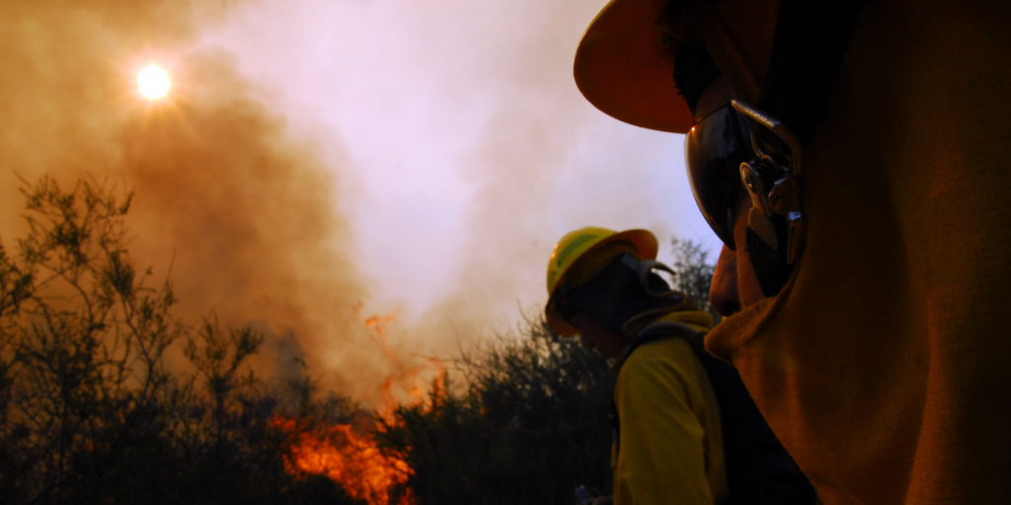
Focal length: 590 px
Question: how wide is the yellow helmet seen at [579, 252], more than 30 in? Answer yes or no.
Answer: no

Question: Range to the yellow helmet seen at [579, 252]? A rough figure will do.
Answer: Close to 45 in.

